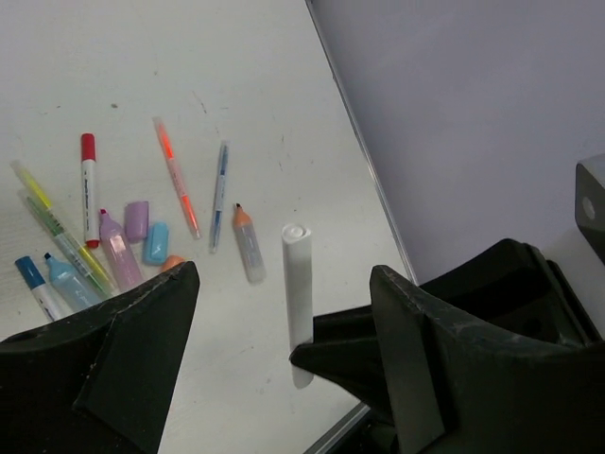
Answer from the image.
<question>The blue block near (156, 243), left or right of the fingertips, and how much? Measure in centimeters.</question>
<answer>Left 14.8 centimeters.</answer>
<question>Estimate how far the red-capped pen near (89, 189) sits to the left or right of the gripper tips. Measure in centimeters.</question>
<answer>Left 21.0 centimeters.</answer>
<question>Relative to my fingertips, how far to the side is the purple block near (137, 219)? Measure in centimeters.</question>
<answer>Left 16.6 centimeters.</answer>
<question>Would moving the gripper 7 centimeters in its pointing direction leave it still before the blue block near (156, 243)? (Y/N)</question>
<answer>Y.</answer>
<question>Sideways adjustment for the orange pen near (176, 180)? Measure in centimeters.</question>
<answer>Left 13.9 centimeters.</answer>
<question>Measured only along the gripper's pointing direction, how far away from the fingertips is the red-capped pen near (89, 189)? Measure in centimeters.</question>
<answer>19.1 centimeters.</answer>
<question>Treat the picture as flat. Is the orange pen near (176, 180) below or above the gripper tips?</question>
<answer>Above.</answer>
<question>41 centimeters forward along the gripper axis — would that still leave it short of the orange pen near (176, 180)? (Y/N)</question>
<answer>N.</answer>
